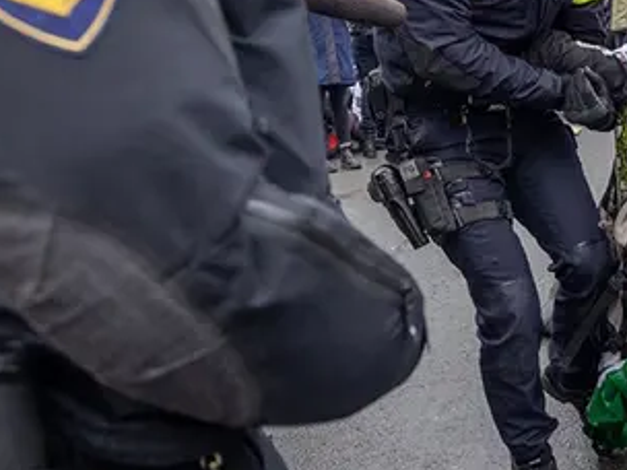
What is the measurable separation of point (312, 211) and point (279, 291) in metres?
0.09

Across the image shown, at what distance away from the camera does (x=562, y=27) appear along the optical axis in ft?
11.1

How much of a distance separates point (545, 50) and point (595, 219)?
54 cm

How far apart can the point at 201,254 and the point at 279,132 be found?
232 mm

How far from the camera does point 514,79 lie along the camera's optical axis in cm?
306

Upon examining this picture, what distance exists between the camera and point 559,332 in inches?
139

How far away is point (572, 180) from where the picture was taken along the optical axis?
3.30 m

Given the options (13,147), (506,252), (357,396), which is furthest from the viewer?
(506,252)

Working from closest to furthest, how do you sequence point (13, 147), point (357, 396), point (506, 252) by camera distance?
point (13, 147) → point (357, 396) → point (506, 252)

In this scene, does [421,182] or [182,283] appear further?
[421,182]

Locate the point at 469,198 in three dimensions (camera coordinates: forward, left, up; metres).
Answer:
(3.14, -0.45, 0.10)

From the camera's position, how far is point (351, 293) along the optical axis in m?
1.08

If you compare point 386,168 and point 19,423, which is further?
point 386,168

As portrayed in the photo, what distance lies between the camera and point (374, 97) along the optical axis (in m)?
3.46

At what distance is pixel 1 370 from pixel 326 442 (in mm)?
2890

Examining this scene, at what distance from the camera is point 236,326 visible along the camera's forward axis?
1.01 m

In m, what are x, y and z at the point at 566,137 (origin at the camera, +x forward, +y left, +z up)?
(3.37, -0.79, 0.30)

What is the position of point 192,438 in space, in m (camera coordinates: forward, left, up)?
(1.17, 0.12, -0.21)

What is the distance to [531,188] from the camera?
10.8 ft

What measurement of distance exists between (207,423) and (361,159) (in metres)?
9.15

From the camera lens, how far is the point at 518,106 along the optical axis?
315 centimetres

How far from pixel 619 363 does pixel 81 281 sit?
8.59 feet

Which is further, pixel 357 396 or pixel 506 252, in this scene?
pixel 506 252
